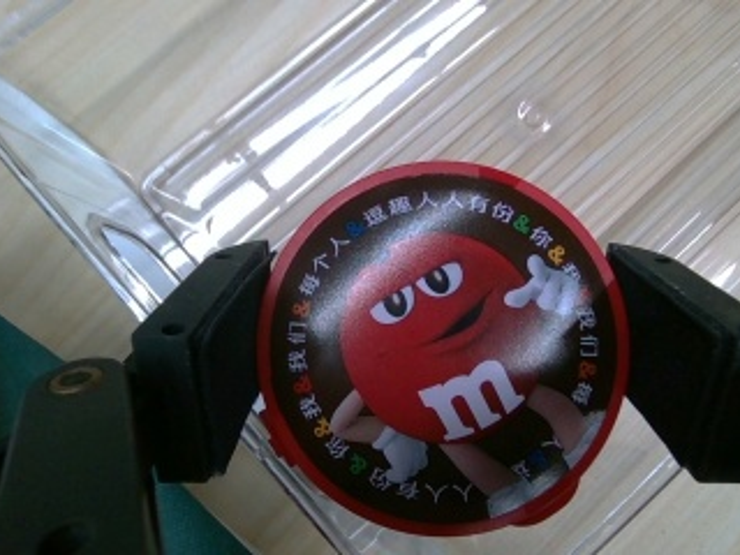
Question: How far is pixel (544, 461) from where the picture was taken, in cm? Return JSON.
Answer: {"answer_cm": 8.0}

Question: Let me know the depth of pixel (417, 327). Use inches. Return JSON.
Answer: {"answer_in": 3.3}

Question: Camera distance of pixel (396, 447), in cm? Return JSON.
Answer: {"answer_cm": 8.2}

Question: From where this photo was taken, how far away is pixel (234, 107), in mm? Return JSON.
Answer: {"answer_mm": 189}

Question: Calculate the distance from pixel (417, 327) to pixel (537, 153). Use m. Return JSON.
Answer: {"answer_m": 0.126}

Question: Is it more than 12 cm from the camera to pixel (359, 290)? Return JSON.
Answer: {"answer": false}

